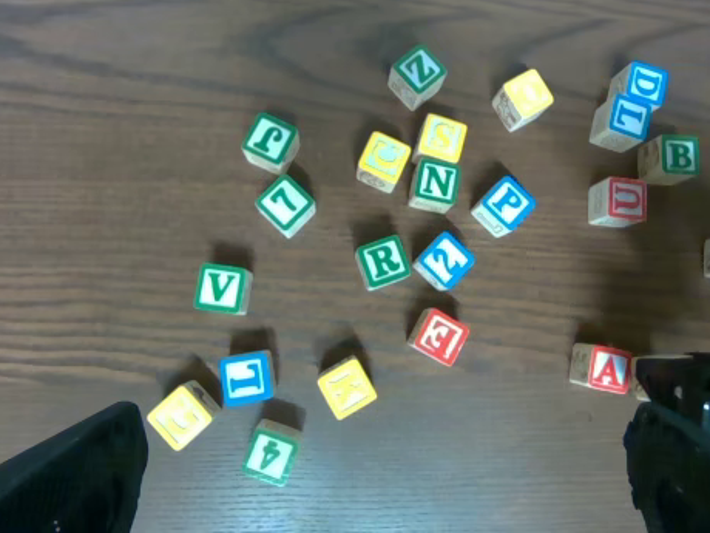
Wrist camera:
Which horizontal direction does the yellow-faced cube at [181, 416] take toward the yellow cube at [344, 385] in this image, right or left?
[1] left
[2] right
2
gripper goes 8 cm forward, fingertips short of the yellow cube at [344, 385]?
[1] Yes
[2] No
1
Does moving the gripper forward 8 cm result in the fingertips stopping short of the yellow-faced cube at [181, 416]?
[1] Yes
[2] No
1
